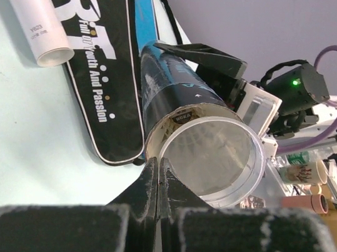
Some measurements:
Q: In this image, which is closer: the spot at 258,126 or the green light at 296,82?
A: the spot at 258,126
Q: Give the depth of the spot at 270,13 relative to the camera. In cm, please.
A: The camera is 70.6cm from the spot at 270,13.
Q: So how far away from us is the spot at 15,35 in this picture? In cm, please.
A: About 42.5cm from the camera.
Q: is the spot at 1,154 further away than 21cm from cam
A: yes
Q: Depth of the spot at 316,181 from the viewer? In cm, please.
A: About 87.5cm from the camera.
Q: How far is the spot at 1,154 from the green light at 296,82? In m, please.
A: It's about 0.426m.
